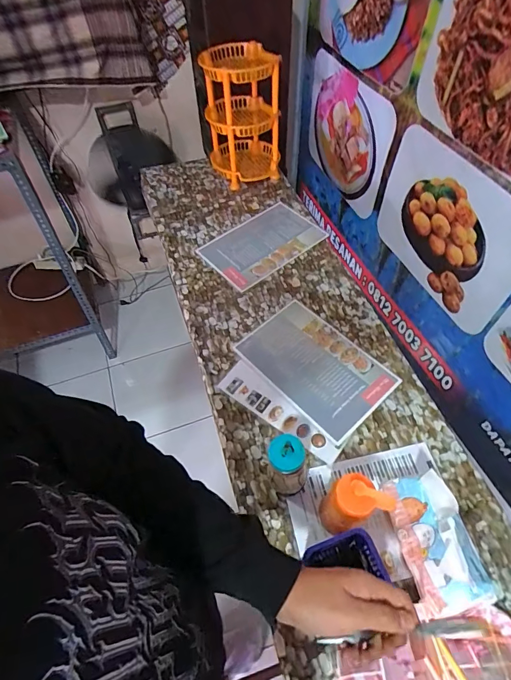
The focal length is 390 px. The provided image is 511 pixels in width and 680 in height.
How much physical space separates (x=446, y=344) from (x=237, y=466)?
929 millimetres

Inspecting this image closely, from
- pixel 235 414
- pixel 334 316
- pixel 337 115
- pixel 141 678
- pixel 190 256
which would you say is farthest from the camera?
pixel 337 115

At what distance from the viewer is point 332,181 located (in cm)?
168.6

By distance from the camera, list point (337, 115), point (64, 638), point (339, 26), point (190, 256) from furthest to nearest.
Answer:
point (337, 115)
point (339, 26)
point (190, 256)
point (64, 638)

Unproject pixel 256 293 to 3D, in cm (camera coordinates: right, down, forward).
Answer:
(0.2, -12.2, 101.9)

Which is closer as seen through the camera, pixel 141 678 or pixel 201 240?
pixel 141 678

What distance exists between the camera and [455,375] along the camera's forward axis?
1.354 m

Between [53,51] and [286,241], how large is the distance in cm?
95.2

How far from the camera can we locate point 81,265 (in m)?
1.813

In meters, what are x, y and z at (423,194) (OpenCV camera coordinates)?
(0.522, -0.453, 1.214)

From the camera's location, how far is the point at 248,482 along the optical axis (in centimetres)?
75.5

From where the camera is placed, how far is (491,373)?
1201 millimetres

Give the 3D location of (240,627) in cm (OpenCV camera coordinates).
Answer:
(-4.8, 91.3, 123.8)

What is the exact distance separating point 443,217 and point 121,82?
3.827 ft

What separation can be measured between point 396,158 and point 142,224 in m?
1.171

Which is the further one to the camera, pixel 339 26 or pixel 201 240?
pixel 339 26

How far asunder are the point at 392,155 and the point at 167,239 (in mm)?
806

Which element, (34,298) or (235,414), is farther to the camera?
(34,298)

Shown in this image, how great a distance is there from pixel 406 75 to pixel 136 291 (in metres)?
1.500

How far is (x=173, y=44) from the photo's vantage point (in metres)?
1.472

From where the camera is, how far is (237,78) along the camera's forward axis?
1.038 metres

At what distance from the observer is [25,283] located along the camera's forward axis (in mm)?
1755

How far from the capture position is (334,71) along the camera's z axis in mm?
1446
